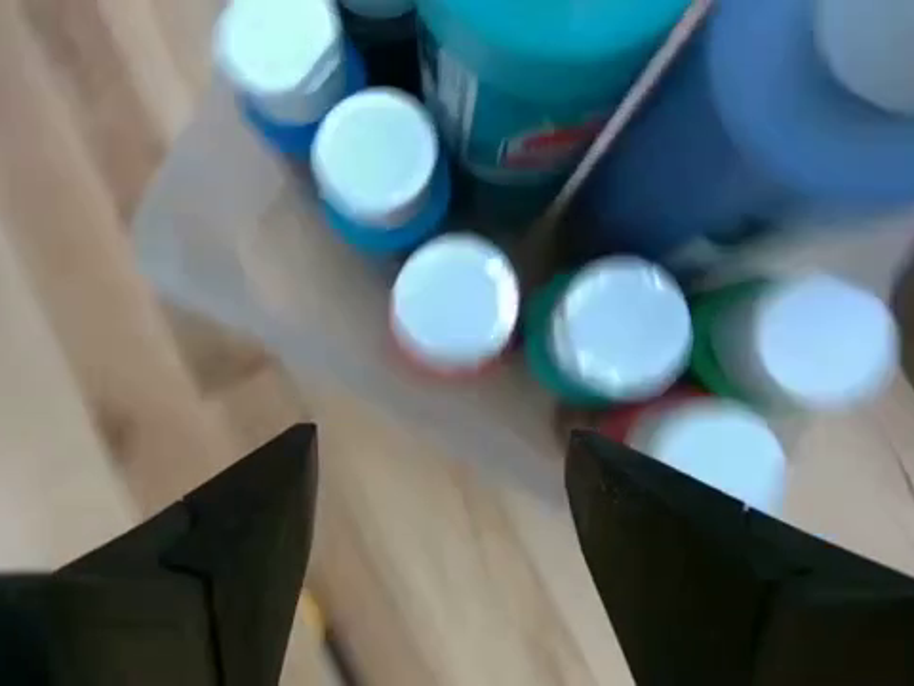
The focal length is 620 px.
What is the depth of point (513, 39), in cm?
9.4
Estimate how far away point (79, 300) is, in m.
0.244
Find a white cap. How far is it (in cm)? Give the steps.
Pixel: (376, 140)
Edge pixels: (357, 222), (392, 87)
Size in the image = √((392 - 357)² + (222 - 87)²) = 139 px
Real size ≈ 3.0 cm
Depth = focal length × real size / size in the image = 620 × 3.0 / 139 = 13.4 cm
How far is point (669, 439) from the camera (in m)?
0.124
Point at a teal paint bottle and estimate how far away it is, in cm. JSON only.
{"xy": [532, 65], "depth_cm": 9.7}
